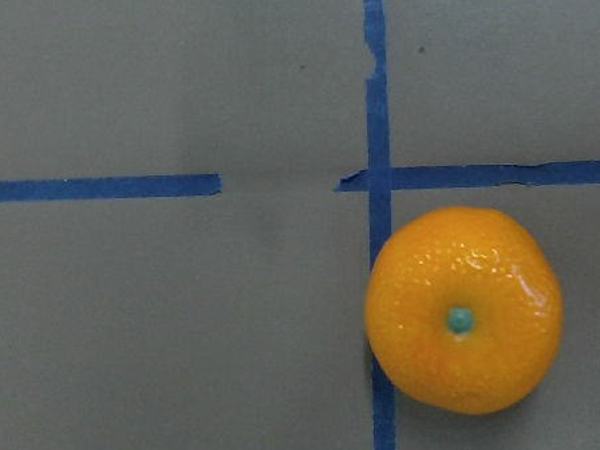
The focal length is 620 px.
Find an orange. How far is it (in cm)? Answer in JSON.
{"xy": [465, 295], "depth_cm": 21.2}
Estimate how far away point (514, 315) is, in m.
0.211
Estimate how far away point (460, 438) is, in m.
0.259
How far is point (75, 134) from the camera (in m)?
0.291
